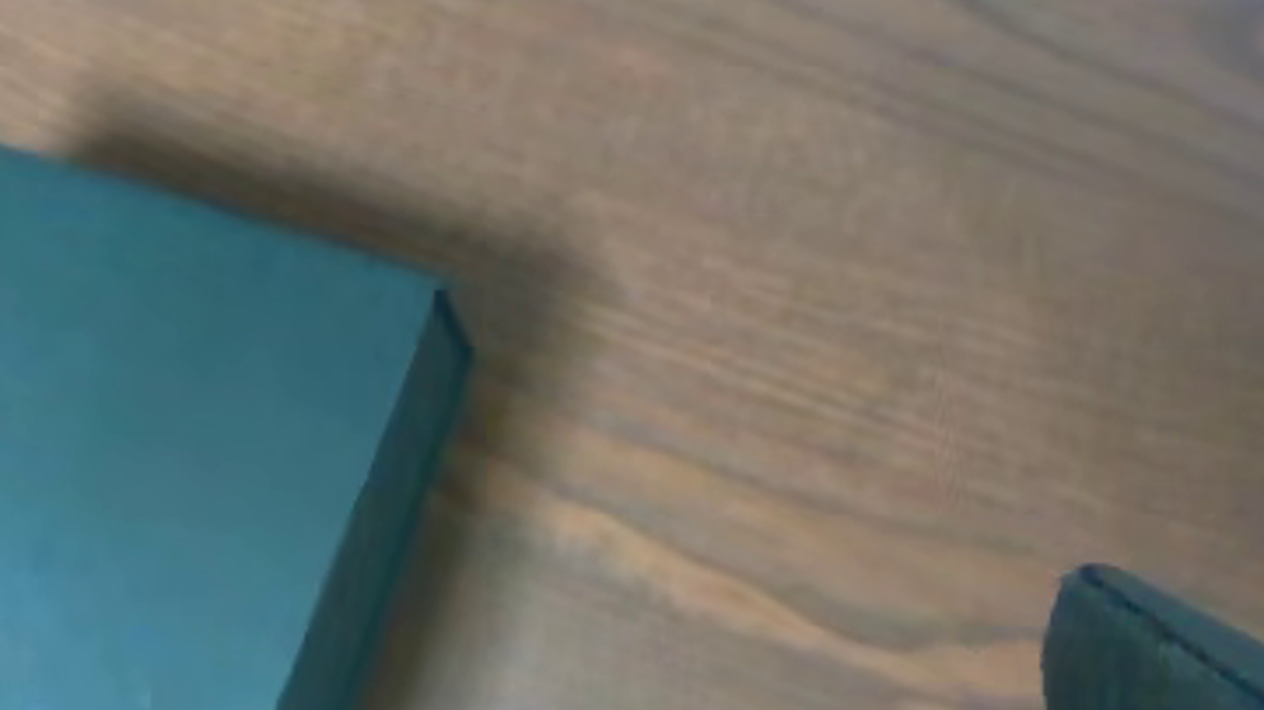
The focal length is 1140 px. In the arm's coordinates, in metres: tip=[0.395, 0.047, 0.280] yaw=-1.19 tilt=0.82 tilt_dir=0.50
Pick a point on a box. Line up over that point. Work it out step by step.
Box: pixel (85, 403)
Where the gripper would land: (586, 690)
Offset right in the picture ≈ -0.137 m
Offset up in the picture ≈ 0.074 m
Picture right, in the arm's axes = (cos(yaw), sin(yaw)) = (cos(-1.19), sin(-1.19)) = (0.372, -0.928)
Picture up, in the arm's axes = (-sin(yaw), cos(yaw)) = (0.928, 0.372)
Move = offset right · picture right + offset up · picture up = -0.137 · (0.372, -0.928) + 0.074 · (0.928, 0.372) = (0.018, 0.155) m
Target = tip + move = (0.395, 0.047) + (0.018, 0.155) = (0.413, 0.202) m
Length of the move = √(0.018² + 0.155²) = 0.156 m
Lined up before moving (within 0.02 m)? 0.156 ≥ 0.02, so no
